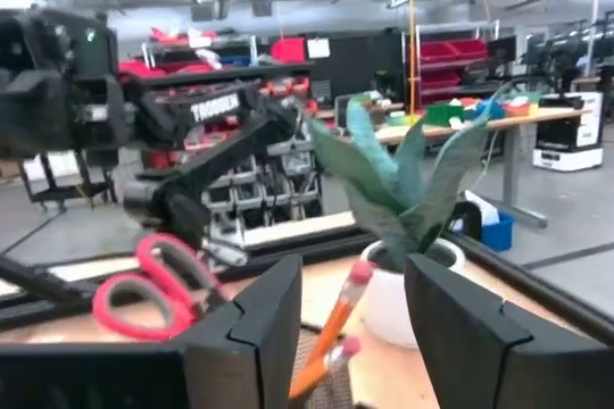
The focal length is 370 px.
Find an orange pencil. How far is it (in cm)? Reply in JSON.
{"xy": [329, 335], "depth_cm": 18.3}
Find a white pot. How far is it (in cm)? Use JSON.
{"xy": [387, 319], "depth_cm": 34.1}
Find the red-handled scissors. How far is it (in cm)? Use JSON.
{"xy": [167, 257], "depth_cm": 25.4}
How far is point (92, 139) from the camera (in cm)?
28.9
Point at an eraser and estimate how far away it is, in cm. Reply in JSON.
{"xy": [351, 344], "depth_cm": 15.0}
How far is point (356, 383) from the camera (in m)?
0.307
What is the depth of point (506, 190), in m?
2.761
